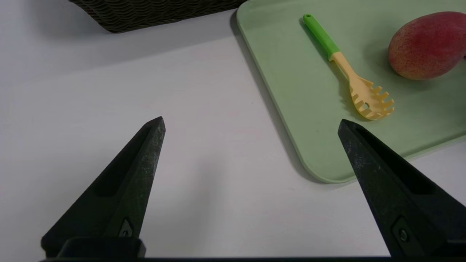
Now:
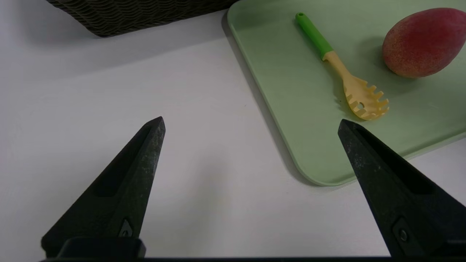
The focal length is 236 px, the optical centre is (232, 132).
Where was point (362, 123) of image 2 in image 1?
[366, 122]
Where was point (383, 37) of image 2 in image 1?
[389, 39]
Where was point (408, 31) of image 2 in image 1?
[414, 33]
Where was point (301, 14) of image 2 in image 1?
[308, 16]
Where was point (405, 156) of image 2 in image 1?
[409, 156]
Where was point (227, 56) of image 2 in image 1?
[236, 54]
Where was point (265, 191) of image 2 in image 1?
[271, 186]
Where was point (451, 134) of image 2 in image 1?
[455, 136]
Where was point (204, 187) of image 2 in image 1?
[211, 182]
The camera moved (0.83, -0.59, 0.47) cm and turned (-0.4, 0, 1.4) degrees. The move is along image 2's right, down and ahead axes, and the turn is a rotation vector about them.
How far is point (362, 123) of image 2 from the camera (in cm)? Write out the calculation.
Same point in image 1: (366, 122)
Lens distortion: small
Without the rotation = (366, 122) rotated by (0.4, 0, -1.4) degrees = (366, 117)
Parallax in y = 117 - 123 = -6 px, too small to triangulate
Depth by eye ≈ 26.3 cm
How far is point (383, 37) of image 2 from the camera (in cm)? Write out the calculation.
Same point in image 1: (389, 39)
Lens distortion: small
Without the rotation = (389, 39) rotated by (0.4, 0, -1.4) degrees = (387, 33)
Parallax in x = 387 - 383 = 4 px, too small to triangulate
Depth by eye ≈ 31.6 cm
